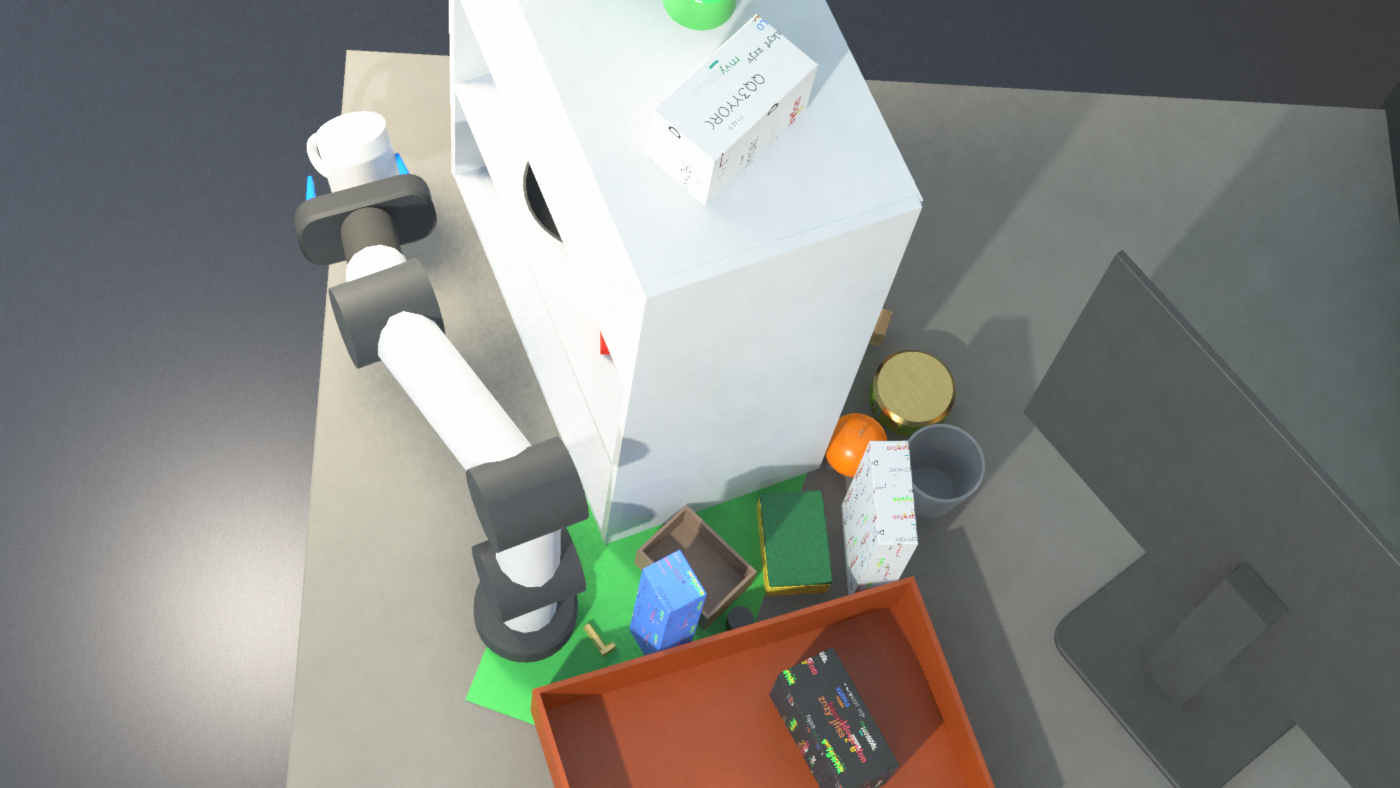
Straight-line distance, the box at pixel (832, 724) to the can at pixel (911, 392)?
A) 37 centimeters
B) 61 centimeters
A
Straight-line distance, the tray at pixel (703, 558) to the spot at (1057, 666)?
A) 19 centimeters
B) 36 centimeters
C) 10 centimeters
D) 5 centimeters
B
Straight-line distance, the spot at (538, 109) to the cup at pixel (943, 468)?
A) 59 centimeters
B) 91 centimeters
A
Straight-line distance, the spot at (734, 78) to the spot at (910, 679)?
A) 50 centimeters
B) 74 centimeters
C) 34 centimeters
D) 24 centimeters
B
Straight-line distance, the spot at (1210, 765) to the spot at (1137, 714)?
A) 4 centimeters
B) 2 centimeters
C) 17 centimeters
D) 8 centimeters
D
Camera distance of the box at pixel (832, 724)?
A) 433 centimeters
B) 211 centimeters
B
